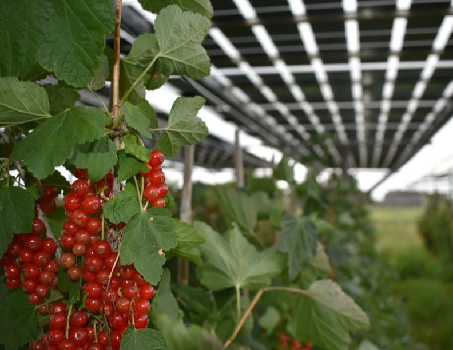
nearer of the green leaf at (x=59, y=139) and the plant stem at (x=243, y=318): the green leaf
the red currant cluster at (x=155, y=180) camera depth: 71 centimeters
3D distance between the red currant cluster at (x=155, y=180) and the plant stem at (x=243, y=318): 27 centimeters
